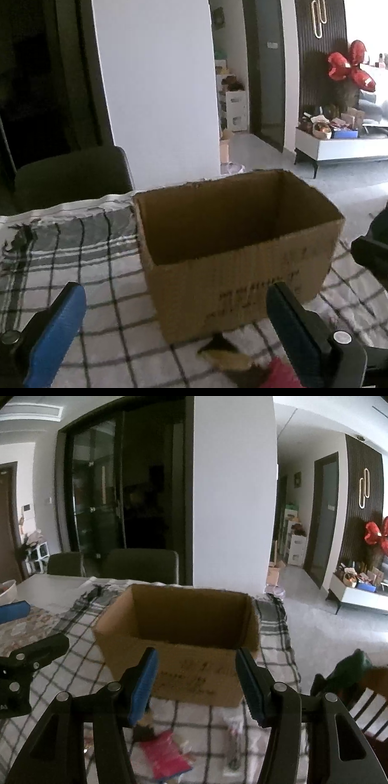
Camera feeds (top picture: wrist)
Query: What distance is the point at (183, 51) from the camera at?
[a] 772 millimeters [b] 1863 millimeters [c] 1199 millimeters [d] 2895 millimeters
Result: [c]
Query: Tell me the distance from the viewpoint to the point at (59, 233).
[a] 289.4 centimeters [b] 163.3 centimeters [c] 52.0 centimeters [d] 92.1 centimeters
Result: [c]
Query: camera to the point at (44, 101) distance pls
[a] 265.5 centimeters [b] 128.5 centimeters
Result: [b]
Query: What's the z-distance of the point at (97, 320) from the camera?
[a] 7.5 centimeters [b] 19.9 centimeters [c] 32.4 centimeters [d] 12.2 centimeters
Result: [c]
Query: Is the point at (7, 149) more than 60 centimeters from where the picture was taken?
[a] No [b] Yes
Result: [b]
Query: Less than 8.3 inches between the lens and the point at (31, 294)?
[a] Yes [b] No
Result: [b]
